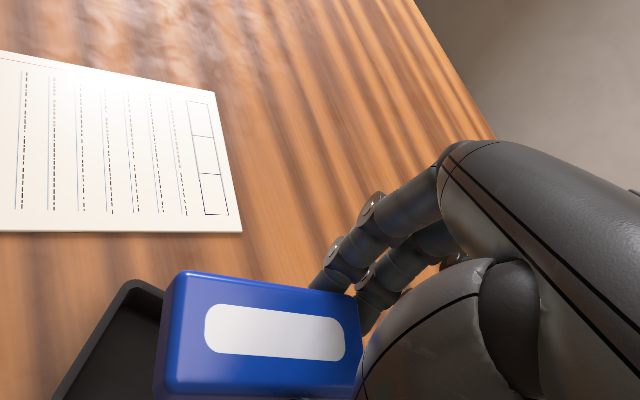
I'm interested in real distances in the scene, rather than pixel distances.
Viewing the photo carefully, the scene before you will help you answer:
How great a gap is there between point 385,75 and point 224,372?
0.668m

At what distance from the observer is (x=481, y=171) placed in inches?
4.47

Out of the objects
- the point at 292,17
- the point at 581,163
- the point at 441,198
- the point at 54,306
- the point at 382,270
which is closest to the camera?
the point at 441,198

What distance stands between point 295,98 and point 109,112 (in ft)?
0.795

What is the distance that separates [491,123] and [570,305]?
2.545 m

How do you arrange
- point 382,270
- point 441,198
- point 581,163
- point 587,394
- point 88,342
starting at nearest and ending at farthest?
point 587,394
point 441,198
point 382,270
point 88,342
point 581,163

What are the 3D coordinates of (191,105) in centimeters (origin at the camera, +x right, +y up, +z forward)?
(-13.9, 10.2, 47.8)

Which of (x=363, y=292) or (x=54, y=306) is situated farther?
(x=54, y=306)

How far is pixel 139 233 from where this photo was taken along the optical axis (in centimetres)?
37.8

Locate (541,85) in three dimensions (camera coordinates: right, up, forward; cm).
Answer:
(109.8, 56.7, 219.5)

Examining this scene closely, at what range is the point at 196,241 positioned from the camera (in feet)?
1.321

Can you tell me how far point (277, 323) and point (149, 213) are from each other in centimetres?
25.1

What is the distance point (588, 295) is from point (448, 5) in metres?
2.859

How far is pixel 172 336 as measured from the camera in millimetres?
156

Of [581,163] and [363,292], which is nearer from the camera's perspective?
[363,292]

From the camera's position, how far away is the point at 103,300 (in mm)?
336

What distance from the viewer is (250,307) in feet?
0.575

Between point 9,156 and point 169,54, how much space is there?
0.217m

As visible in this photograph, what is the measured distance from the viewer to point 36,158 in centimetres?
36.0

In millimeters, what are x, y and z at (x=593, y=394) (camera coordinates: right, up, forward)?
(38, -27, 62)

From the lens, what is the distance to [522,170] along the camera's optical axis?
4.06 inches

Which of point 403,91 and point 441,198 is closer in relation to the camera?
point 441,198

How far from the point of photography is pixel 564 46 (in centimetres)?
210.3
